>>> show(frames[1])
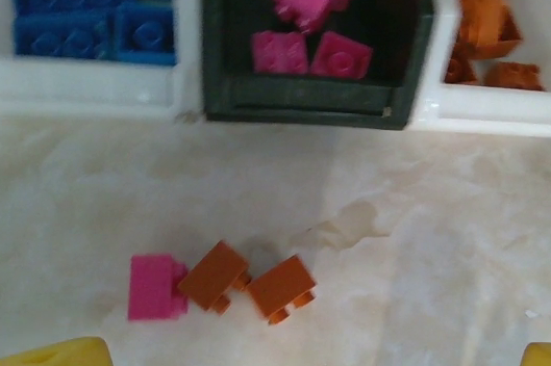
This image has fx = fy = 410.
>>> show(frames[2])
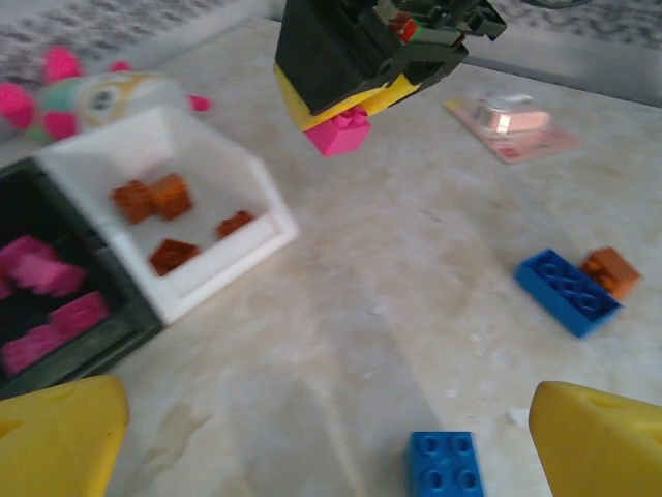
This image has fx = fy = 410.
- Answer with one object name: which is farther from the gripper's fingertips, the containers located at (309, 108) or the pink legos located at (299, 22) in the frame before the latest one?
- the pink legos
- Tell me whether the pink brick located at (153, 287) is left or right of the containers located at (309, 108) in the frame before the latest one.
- left
